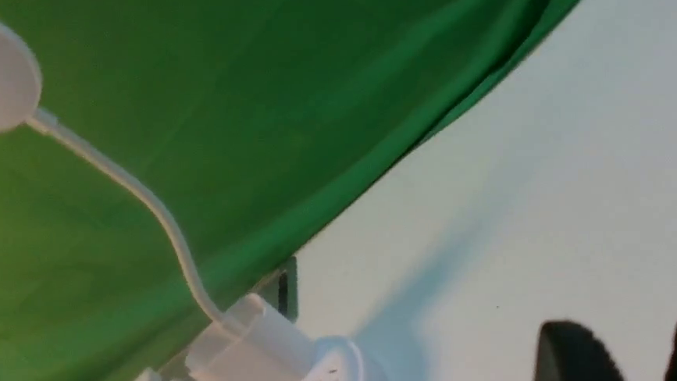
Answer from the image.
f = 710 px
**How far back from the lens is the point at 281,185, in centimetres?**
73.4 centimetres

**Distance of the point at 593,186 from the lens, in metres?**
0.449 metres

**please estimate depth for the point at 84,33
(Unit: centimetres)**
66.1 centimetres

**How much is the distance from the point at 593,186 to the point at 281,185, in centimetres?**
36.1 centimetres

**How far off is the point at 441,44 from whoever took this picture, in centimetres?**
67.3 centimetres

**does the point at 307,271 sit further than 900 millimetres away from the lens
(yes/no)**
No

